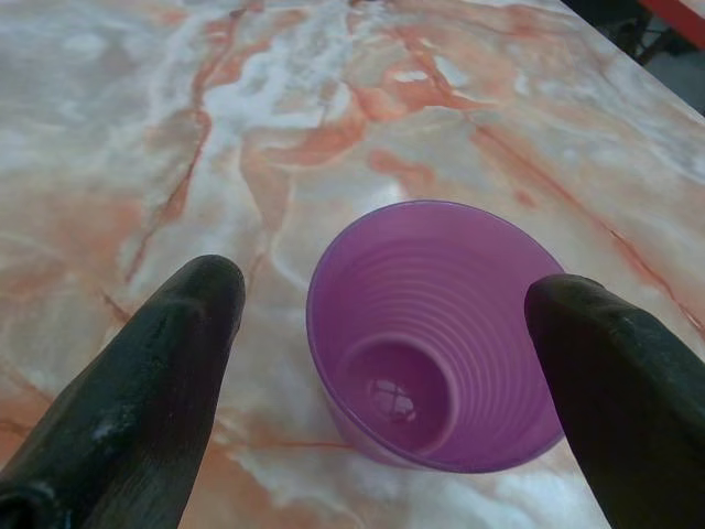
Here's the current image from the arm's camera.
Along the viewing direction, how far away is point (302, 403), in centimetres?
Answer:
About 18.1 cm.
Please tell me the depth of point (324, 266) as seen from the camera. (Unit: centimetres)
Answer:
About 11.8 cm.
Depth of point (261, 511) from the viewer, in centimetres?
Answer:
About 15.9 cm.
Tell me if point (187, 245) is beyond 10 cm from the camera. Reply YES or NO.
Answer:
YES.
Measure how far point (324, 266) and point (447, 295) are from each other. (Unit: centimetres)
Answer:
About 5.2 cm.
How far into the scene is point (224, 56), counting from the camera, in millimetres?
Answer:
About 296 mm.
